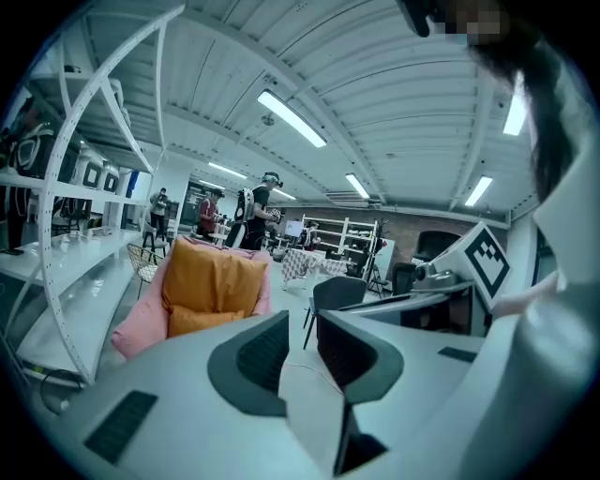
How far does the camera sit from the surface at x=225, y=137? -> 230.8 centimeters
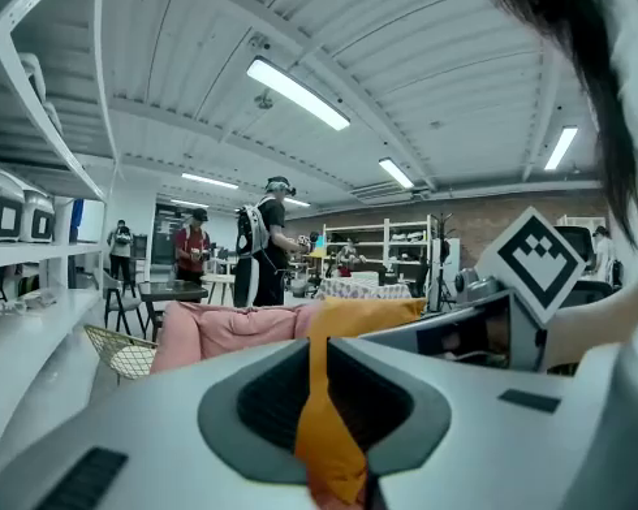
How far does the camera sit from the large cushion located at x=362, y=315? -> 53.1 centimeters
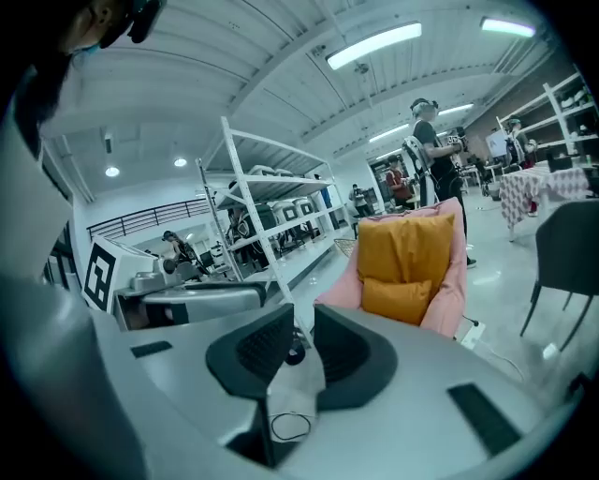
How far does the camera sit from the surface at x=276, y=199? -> 196.9 centimeters
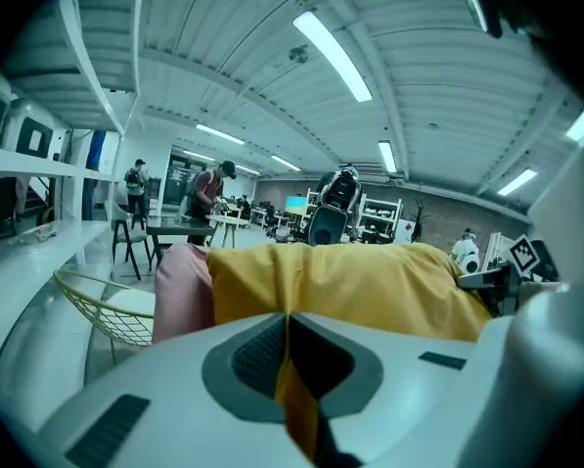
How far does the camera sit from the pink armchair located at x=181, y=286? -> 16.9 centimeters
